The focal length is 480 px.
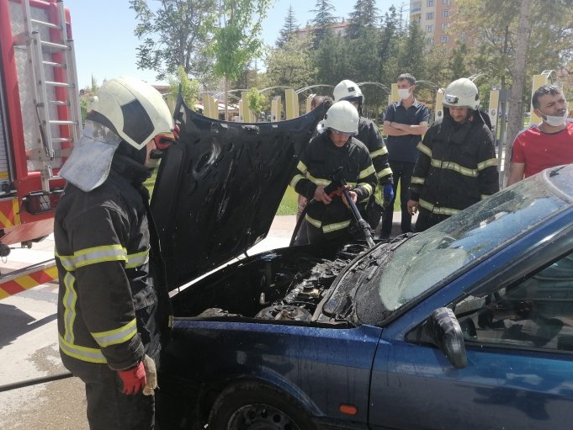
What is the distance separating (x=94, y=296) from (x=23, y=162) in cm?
284

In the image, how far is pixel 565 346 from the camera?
163 cm

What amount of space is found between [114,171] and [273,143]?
1410 mm

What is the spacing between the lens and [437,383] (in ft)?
5.52

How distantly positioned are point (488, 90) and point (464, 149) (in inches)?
1092

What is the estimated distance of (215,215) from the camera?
302cm

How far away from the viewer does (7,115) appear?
12.8 ft

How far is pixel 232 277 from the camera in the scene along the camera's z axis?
3.17 metres

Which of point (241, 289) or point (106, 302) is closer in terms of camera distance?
point (106, 302)

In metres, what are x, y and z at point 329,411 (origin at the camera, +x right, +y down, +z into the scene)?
(0.17, 0.77, 1.88)

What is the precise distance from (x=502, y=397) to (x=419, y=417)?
0.97 ft

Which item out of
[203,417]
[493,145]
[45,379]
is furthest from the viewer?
[493,145]

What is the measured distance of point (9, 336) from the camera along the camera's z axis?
13.6ft

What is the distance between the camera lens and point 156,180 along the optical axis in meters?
2.36

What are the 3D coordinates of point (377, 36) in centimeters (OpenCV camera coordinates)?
(834, -1638, 4405)

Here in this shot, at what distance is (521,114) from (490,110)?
363 centimetres

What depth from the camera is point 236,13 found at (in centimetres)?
1472

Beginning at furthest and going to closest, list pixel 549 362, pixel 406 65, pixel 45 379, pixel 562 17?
1. pixel 406 65
2. pixel 562 17
3. pixel 45 379
4. pixel 549 362

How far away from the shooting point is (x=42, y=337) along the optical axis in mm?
4106

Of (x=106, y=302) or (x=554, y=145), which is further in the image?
(x=554, y=145)

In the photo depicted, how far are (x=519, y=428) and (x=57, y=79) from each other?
4.51m

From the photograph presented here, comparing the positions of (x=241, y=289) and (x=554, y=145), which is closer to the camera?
(x=241, y=289)

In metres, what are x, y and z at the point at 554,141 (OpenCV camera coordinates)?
(2.09, -0.57, 3.76)
